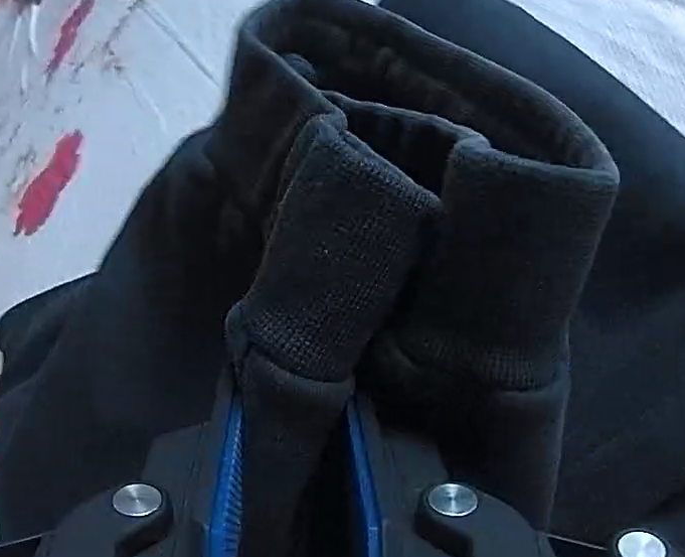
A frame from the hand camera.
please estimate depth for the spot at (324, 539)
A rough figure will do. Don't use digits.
Four inches
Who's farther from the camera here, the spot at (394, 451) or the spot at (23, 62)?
The spot at (23, 62)
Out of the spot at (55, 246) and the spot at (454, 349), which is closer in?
The spot at (454, 349)
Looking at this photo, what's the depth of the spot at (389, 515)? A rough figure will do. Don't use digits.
Three inches
